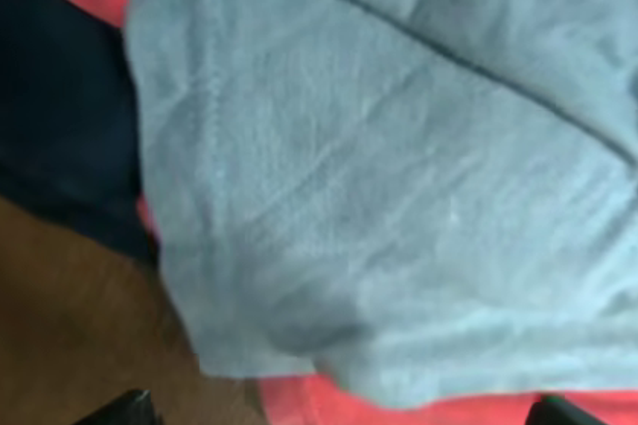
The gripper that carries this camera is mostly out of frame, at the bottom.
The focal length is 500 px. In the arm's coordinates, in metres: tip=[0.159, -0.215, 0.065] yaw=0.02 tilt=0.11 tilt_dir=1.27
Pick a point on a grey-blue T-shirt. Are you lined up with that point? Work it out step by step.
Grey-blue T-shirt: pixel (469, 177)
Going straight down, the gripper lands at: (336, 311)
Error right in the image ≈ 0.034 m
Error up in the image ≈ 0.037 m
Image right, in the arm's axes = (cos(yaw), sin(yaw)) = (cos(0.02), sin(0.02)) = (1.000, 0.020)
Image up, in the arm's axes = (-sin(yaw), cos(yaw)) = (-0.020, 1.000)
Move = error right × image right + error up × image up = 0.034 × (1.000, 0.020) + 0.037 × (-0.020, 1.000) = (0.033, 0.038) m
Target = tip + move = (0.159, -0.215) + (0.033, 0.038) = (0.192, -0.177) m
Length of the move = √(0.033² + 0.038²) = 0.050 m
Lined up (within 0.02 m)? 0.050 ≥ 0.02, so no
